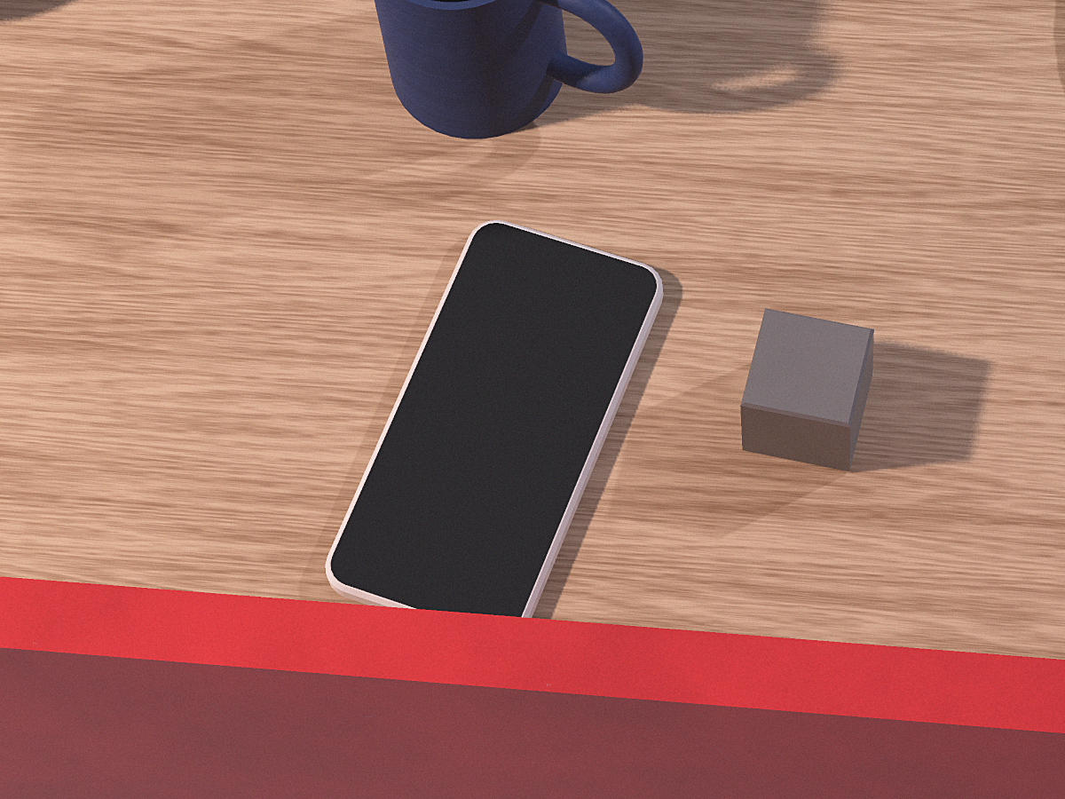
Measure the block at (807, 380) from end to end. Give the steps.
Actual size ~ 5.0 cm
Endpoints: (792, 459), (820, 319)
Size in the image = sqrt((820 - 792)**2 + (459 - 319)**2) = 143 px
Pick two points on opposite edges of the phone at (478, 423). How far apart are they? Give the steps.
Actual size ~ 7.3 cm
Endpoints: (400, 391), (591, 470)
Size in the image = sqrt((591 - 400)**2 + (470 - 391)**2) = 207 px
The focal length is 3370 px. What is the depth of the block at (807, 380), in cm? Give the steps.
Distance = focal length * actual size / size in the image = 3370 * 5.0 / 143 = 117.8 cm
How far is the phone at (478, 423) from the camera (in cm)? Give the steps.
Distance = focal length * actual size / size in the image = 3370 * 7.3 / 207 = 118.8 cm
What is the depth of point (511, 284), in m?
1.184
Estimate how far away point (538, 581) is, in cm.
113.5
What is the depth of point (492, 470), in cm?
115.4
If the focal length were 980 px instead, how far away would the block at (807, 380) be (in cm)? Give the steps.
Distance = focal length * actual size / size in the image = 980 * 5.0 / 143 = 34.3 cm
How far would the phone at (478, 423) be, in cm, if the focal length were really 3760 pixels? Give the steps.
Distance = focal length * actual size / size in the image = 3760 * 7.3 / 207 = 132.6 cm
